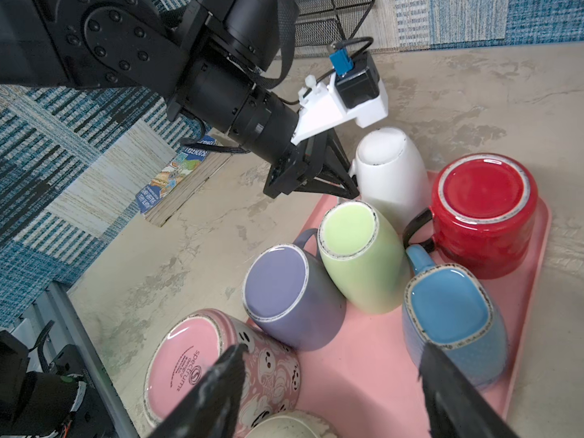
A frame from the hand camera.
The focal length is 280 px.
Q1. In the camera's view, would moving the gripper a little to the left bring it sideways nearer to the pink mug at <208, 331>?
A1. yes

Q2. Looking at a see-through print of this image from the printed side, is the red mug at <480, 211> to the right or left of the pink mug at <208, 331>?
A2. right

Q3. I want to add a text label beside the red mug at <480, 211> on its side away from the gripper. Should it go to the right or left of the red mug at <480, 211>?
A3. right

